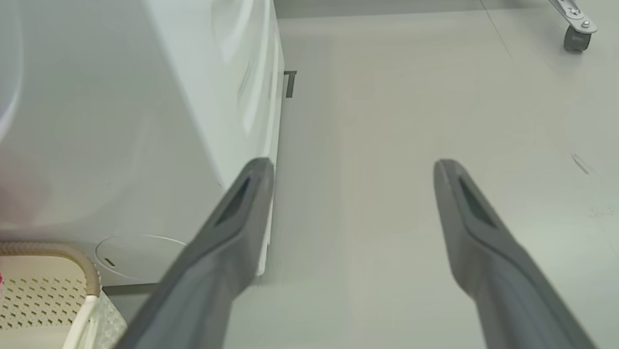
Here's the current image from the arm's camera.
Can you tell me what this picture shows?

An open grey gripper is held over a pale floor beside a large glossy white appliance-like object, with part of a cream basket at the lower left and a small dark wheel at the upper right.

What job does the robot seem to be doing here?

Unclear; the gripper is open and empty, possibly for laundry.

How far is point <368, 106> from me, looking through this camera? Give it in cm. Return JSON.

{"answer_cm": 70.8}

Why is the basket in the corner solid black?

It isn't black; it's cream or beige.

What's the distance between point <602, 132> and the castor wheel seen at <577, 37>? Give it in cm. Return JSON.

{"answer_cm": 23.6}

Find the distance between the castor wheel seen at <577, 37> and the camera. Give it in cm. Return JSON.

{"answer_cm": 73.7}

